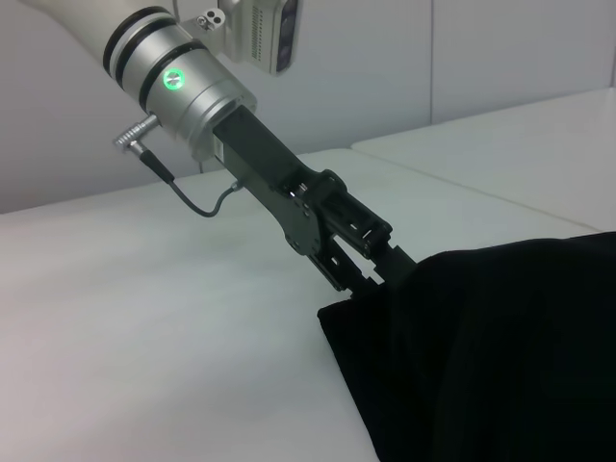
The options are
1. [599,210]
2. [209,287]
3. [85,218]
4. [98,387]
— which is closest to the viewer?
[98,387]

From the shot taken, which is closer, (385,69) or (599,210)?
(599,210)

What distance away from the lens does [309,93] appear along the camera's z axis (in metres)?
0.891

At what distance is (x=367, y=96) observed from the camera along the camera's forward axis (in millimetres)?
935

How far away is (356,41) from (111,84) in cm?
36.5

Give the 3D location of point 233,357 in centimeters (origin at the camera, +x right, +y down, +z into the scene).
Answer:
(-5.2, 8.1, 37.9)

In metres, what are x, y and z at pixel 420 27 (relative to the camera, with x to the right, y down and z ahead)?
(0.168, -0.325, 0.929)

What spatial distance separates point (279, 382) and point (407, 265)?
10.7 cm

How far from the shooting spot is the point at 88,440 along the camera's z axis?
1.039 feet

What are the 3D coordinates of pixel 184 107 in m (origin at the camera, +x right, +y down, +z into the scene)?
(-0.079, -0.076, 0.356)

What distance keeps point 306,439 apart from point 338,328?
0.102m

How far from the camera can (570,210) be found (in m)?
0.573

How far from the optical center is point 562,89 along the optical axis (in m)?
1.095

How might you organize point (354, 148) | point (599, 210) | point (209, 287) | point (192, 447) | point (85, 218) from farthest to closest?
1. point (354, 148)
2. point (85, 218)
3. point (599, 210)
4. point (209, 287)
5. point (192, 447)

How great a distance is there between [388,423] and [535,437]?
7.2 centimetres

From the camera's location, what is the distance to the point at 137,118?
80.0cm

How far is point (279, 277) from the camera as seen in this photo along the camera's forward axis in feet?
1.585

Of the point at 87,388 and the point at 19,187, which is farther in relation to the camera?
the point at 19,187

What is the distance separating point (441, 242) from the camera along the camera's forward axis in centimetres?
52.5

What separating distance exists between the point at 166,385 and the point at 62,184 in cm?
51.7

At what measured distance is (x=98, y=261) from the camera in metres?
0.548

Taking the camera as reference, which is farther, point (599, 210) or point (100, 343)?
point (599, 210)

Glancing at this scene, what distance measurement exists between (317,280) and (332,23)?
1.736ft
